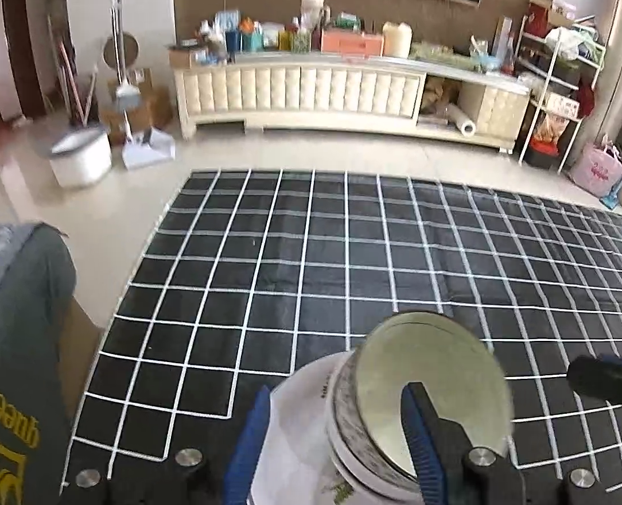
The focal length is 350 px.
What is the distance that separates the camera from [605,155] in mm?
1358

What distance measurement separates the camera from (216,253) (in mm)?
414

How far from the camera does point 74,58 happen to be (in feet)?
4.927

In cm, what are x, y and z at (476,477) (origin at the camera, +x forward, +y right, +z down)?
(5.6, 3.4, 4.6)

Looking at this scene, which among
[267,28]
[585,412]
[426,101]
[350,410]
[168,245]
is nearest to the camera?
[350,410]

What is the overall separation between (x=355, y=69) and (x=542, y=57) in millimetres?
994

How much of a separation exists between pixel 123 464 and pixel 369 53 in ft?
5.315

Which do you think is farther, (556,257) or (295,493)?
(556,257)

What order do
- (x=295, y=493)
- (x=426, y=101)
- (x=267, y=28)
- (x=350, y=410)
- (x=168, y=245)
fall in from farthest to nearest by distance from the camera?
1. (x=426, y=101)
2. (x=267, y=28)
3. (x=168, y=245)
4. (x=295, y=493)
5. (x=350, y=410)

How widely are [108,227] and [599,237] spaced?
144.0 centimetres

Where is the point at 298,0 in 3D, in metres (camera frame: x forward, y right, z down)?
(1.470, -0.085, -1.307)

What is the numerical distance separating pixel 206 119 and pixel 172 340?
1.523m

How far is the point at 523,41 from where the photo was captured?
144.7cm

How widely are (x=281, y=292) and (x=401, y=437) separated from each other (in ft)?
0.795

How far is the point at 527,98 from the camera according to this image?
4.751 ft

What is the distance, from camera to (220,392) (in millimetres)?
285

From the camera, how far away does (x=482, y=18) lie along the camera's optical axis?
1.440 m

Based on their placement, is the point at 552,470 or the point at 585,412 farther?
the point at 585,412

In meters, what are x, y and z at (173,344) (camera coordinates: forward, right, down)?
(0.319, -0.136, 0.086)

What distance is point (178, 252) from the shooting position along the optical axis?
41.5cm

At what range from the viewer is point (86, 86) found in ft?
5.066

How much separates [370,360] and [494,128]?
184.7cm
